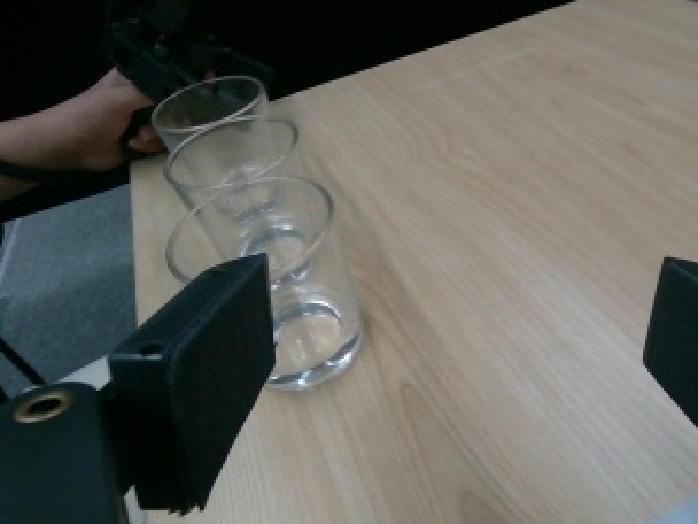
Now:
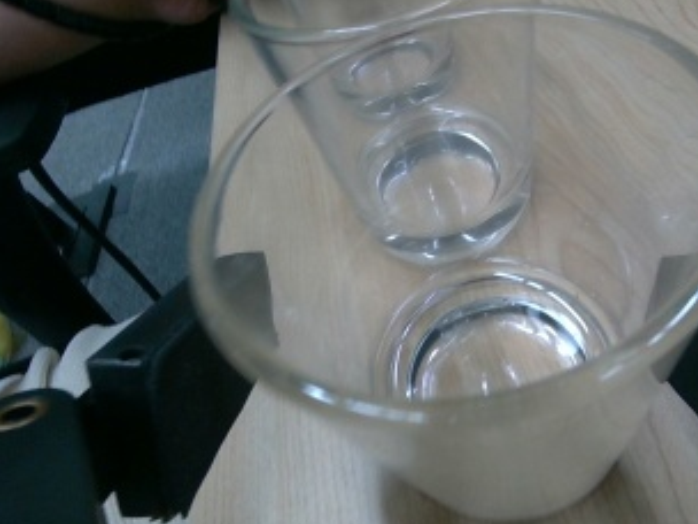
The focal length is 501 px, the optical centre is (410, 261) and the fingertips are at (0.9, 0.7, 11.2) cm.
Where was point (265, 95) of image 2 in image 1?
[179, 214]
